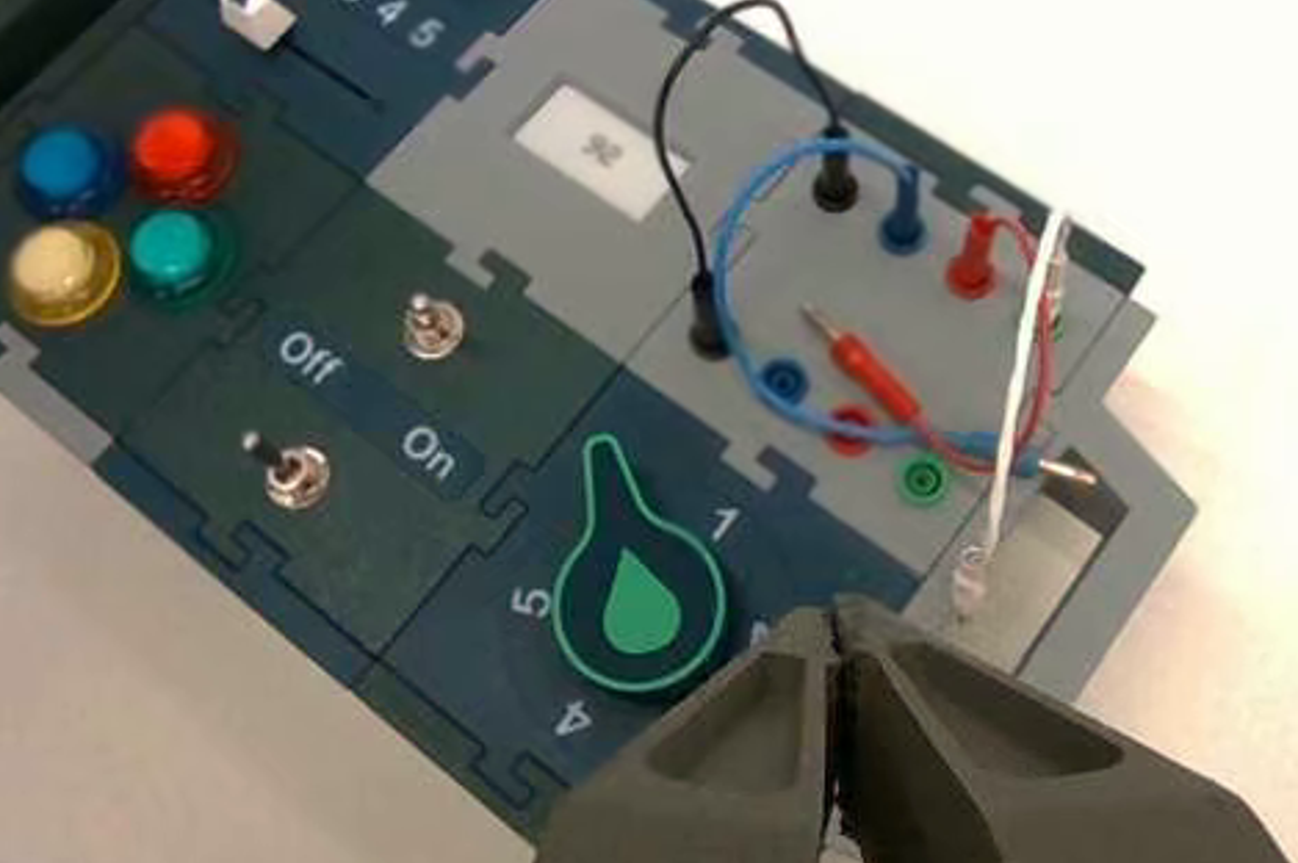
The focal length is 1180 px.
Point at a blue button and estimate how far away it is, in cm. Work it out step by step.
Position in the image: (67, 175)
Edge pixels: (20, 172), (120, 172)
Span in the image = 120 - 20 = 100 px
Actual span ≈ 2.8 cm
Depth = focal length × actual span / span in the image = 1180 × 2.8 / 100 = 33.0 cm
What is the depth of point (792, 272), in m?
0.335
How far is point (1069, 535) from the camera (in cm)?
35.4
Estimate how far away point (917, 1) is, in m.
0.466
